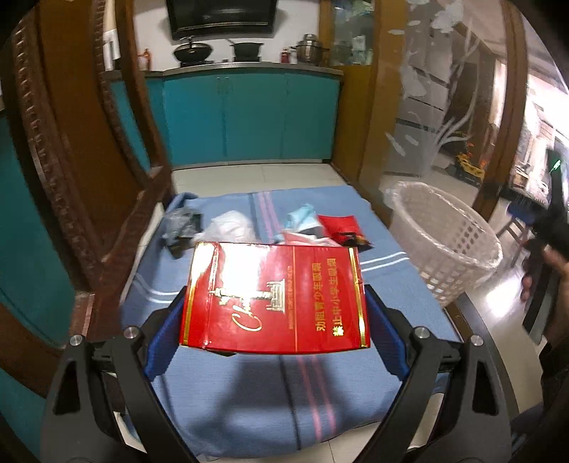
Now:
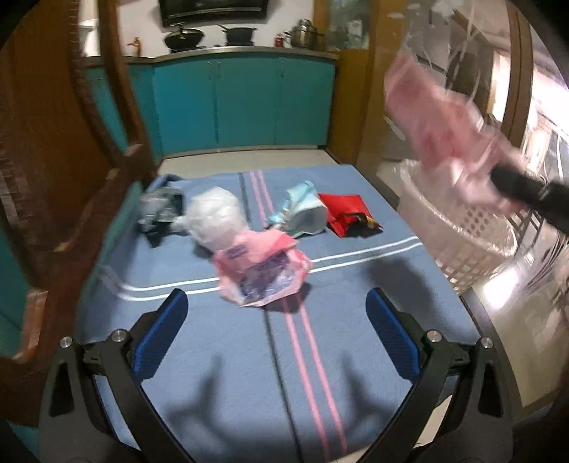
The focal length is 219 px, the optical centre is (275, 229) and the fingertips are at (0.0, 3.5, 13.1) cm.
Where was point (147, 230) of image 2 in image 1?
[170, 244]
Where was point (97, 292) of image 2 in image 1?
[131, 295]
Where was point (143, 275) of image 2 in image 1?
[167, 282]
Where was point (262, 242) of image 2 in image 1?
[269, 256]
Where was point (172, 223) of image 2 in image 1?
[193, 238]
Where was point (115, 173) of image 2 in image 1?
[143, 194]
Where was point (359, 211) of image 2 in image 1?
[351, 231]
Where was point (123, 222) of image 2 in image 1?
[149, 237]
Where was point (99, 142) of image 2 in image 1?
[127, 164]
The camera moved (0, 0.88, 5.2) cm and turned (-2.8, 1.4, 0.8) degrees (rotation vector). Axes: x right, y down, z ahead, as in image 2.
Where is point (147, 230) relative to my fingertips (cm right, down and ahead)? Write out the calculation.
Same point in image 1: (170, 244)
Lens distortion: too large to triangulate
Estimated depth ≈ 24.0 cm
Right of the camera ≈ -16.0 cm
Down from the camera ≈ 0.1 cm
Offset = (right, down, depth) - fingertips = (-16.0, 0.1, 24.0) - (0.0, 3.5, 13.1) = (-16.0, -3.4, 10.9) cm
Between the fingers? no
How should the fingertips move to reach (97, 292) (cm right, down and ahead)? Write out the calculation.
Same point in image 1: (131, 295)
Lens distortion: too large to triangulate
Estimated depth ≈ 15.3 cm
Right of the camera ≈ -17.2 cm
Down from the camera ≈ 6.1 cm
Offset = (right, down, depth) - fingertips = (-17.2, 6.1, 15.3) - (0.0, 3.5, 13.1) = (-17.2, 2.6, 2.2) cm
Between the fingers? no
